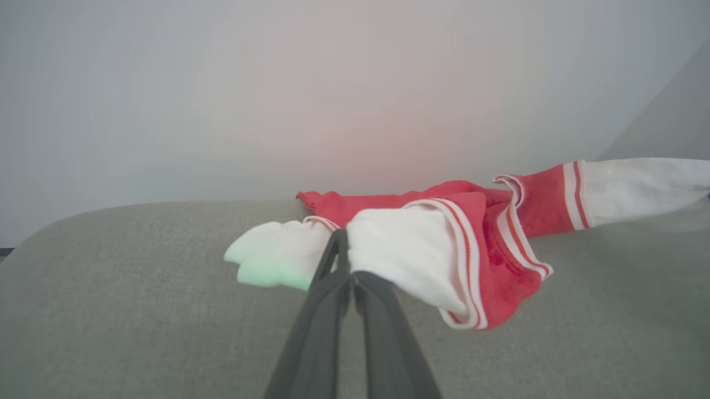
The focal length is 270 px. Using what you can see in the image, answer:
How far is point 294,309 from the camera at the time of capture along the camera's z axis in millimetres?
213

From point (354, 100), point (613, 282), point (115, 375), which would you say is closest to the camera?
point (115, 375)

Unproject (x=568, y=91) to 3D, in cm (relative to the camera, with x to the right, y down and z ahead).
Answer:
(32.0, -14.9, 38.9)

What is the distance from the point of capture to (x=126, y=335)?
0.191 m

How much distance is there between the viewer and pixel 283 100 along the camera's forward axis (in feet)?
1.295

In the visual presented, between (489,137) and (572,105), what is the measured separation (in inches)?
4.96

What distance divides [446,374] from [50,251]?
0.359 meters

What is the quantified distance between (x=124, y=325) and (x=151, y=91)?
1.065ft

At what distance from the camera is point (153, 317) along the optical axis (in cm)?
20.2

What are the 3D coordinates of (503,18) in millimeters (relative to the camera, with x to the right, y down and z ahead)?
(185, -211, 322)

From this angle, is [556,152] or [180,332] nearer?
[180,332]

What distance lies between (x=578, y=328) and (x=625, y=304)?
0.064 meters

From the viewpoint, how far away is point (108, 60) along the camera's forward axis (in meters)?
0.342

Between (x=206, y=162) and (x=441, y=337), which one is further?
(x=206, y=162)

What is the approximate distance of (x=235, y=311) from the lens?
208 mm

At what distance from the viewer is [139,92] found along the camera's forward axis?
0.378 metres

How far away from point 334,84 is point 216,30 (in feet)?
0.508

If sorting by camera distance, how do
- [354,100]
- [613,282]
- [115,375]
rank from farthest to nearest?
1. [354,100]
2. [613,282]
3. [115,375]

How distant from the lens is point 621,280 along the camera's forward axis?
0.817 ft

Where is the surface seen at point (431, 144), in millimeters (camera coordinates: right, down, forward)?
(135, -80, 464)

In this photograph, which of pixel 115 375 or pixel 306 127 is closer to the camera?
pixel 115 375

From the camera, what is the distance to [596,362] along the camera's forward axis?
19.8 cm

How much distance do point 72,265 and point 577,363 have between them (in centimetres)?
42.5
